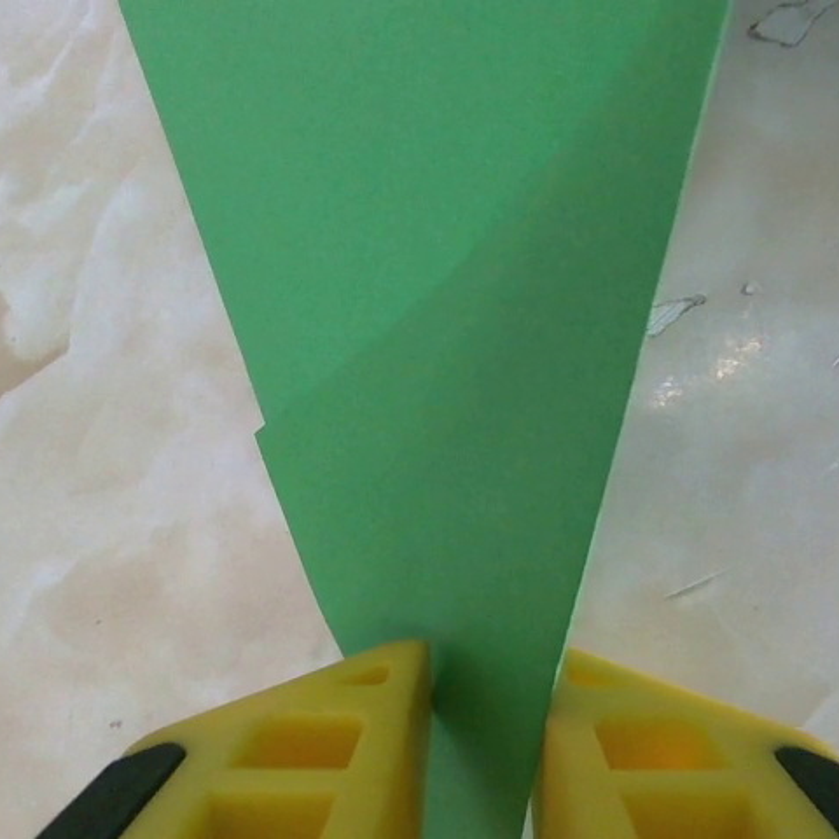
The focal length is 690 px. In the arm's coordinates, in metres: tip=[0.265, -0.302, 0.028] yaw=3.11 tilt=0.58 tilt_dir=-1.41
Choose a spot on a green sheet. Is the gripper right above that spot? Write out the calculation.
Green sheet: pixel (432, 184)
Where the gripper would land: (478, 676)
Error right in the image ≈ -0.008 m
Error up in the image ≈ 0.075 m
Image right, in the arm's axes = (cos(yaw), sin(yaw)) = (cos(3.11), sin(3.11)) = (-1.000, 0.032)
Image up, in the arm's axes = (-sin(yaw), cos(yaw)) = (-0.032, -1.000)
Move = error right · image right + error up · image up = -0.008 · (-1.000, 0.032) + 0.075 · (-0.032, -1.000) = (0.006, -0.075) m
Goal = tip + move = (0.265, -0.302) + (0.006, -0.075) = (0.271, -0.377) m
Length of the move = √(0.006² + (-0.075)²) = 0.075 m
Lined up (within 0.02 m)? 0.075 ≥ 0.02, so no
